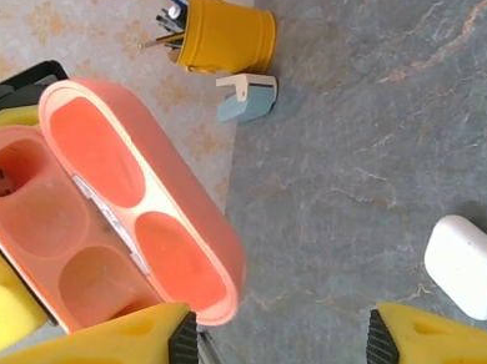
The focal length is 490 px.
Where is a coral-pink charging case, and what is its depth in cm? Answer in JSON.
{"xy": [30, 182], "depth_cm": 10.6}
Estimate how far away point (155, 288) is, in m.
0.11
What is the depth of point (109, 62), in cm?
72.8
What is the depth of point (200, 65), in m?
0.62
